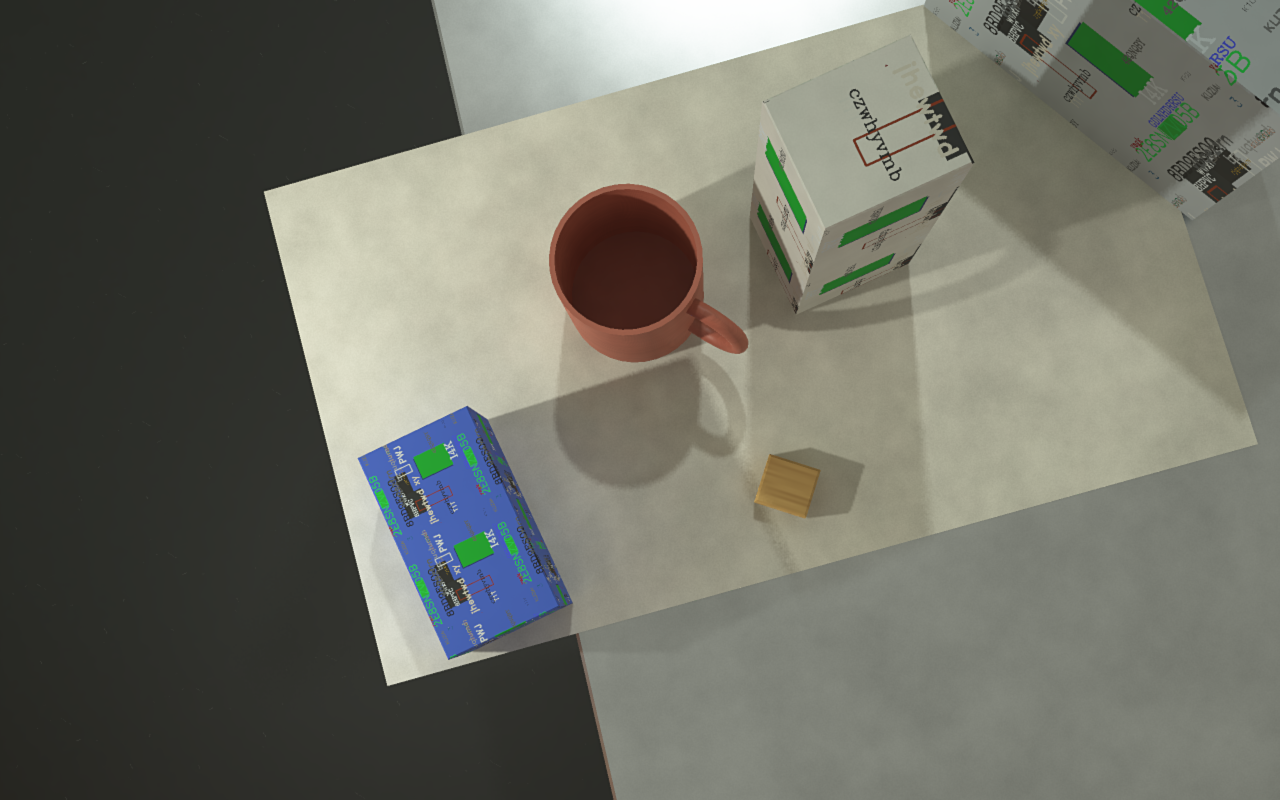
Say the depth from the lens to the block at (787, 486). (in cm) 86.0 centimeters
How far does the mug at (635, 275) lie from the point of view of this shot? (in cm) 89.0 centimeters
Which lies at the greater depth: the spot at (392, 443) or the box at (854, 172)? the spot at (392, 443)
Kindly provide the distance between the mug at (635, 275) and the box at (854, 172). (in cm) 24.7 centimeters
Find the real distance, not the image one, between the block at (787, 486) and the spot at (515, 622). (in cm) 18.1 centimeters
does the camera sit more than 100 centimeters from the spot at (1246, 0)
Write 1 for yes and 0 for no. 0
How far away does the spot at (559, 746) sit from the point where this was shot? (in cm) 178.5 centimeters
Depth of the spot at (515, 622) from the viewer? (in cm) 79.8 centimeters
